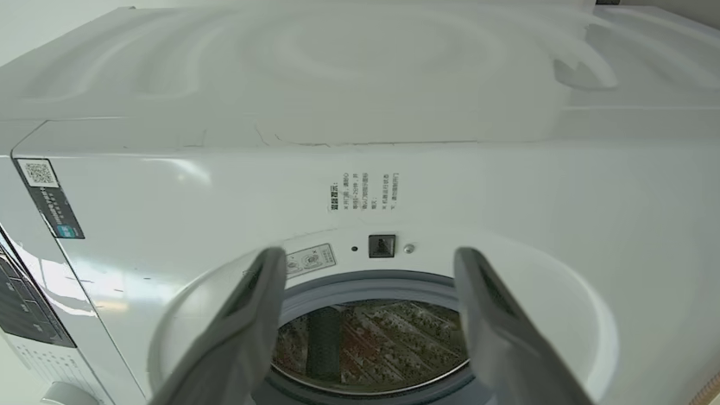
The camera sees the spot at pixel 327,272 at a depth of 0.36 metres.
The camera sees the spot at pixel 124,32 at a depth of 0.53 metres.
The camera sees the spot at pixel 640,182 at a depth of 0.30 metres.
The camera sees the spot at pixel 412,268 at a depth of 0.36 metres.
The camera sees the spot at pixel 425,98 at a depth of 0.34 metres.
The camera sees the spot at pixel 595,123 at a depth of 0.30 metres.
